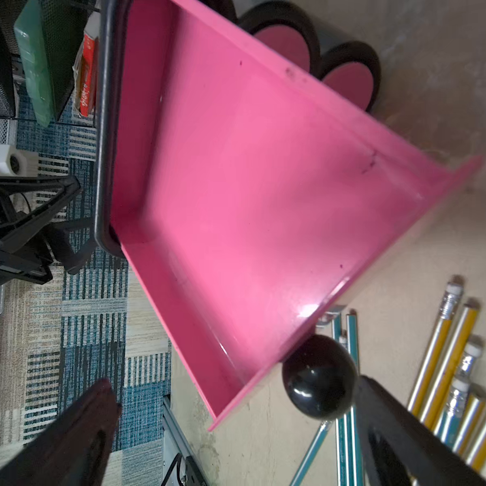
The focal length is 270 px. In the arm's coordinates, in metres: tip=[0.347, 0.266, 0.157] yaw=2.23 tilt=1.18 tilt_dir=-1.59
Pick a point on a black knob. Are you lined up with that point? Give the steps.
Black knob: at (318, 379)
Where the gripper would land if lowered vertically: (301, 383)
Gap right in the picture ≈ 0.005 m
Gap up in the picture ≈ 0.003 m
Picture right, in the arm's axes = (cos(yaw), sin(yaw)) = (cos(2.23), sin(2.23)) = (-0.612, 0.790)
Picture up, in the arm's axes = (-sin(yaw), cos(yaw)) = (-0.790, -0.612)
Move = gap right * picture right + gap up * picture up = 0.005 * (-0.612, 0.790) + 0.003 * (-0.790, -0.612) = (-0.005, 0.002) m
Target = tip + move = (0.347, 0.266) + (-0.005, 0.002) = (0.342, 0.268) m
Distance to move = sqrt((-0.005)^2 + 0.002^2) = 0.005 m
Lined up (within 0.02 m)? 0.005 < 0.02, so yes
